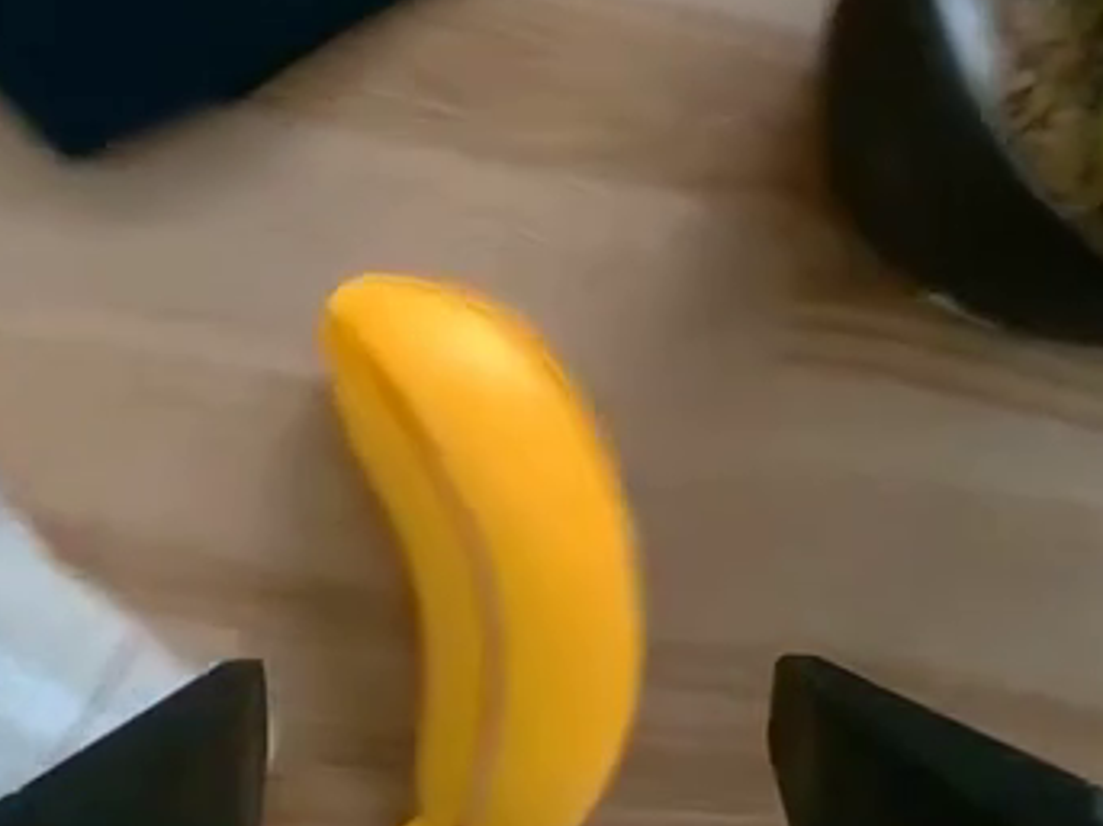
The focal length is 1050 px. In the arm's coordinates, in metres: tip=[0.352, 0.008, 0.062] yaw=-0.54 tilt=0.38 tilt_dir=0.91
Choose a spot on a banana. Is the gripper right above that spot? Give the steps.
Banana: pixel (493, 570)
Spot straight below the gripper: (494, 658)
Gap right in the picture ~ -0.001 m
Gap up in the picture ~ 0.013 m
Picture right, in the arm's axes = (cos(yaw), sin(yaw)) = (cos(-0.54), sin(-0.54)) = (0.858, -0.514)
Picture up, in the arm's axes = (-sin(yaw), cos(yaw)) = (0.514, 0.858)
Move = gap right * picture right + gap up * picture up = -0.001 * (0.858, -0.514) + 0.013 * (0.514, 0.858) = (0.006, 0.012) m
New position = tip + move = (0.352, 0.008) + (0.006, 0.012) = (0.358, 0.020) m
Distance to move = sqrt(0.006**2 + 0.012**2) = 0.013 m
Lined up (within 0.02 m)? 0.013 < 0.02, so yes
